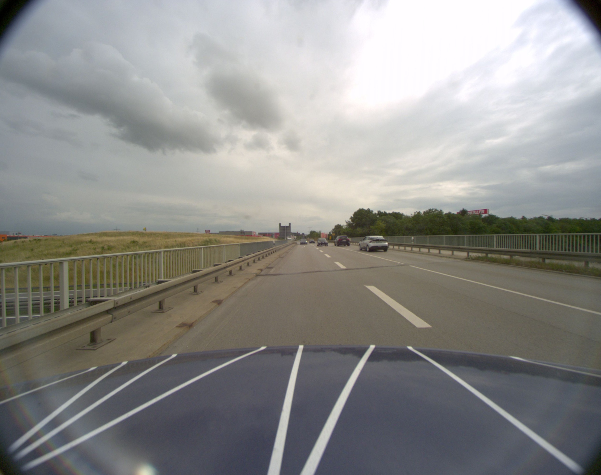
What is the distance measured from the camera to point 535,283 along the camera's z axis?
6.65 m

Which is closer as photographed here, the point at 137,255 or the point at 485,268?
the point at 485,268

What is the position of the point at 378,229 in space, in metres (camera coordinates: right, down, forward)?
(23.56, -3.30, 65.11)

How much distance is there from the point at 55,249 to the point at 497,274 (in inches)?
3404

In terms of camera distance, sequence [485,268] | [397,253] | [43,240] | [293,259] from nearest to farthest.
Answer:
[485,268], [293,259], [397,253], [43,240]

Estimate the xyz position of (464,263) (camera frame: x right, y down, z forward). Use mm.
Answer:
(8619, 1236, 11179)

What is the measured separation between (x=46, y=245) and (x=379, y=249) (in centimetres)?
8789

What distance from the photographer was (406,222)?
2659 inches

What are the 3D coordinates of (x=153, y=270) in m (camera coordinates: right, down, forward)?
(-3.70, 0.75, 5.26)

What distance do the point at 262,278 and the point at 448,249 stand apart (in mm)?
12574

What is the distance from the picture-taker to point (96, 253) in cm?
5344

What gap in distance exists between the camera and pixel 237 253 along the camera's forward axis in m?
12.0

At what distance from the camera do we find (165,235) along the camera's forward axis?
74.2 m

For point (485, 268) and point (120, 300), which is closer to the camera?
point (120, 300)

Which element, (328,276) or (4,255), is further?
(4,255)

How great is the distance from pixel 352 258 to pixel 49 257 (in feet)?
239

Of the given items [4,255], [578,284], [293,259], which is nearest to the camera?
[578,284]

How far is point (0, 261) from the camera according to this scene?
4699cm

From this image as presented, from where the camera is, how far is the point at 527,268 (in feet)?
28.6

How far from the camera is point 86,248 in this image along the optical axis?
186 feet

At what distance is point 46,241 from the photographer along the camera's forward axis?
6382cm

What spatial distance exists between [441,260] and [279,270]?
9.72 meters

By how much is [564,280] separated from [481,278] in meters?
2.20
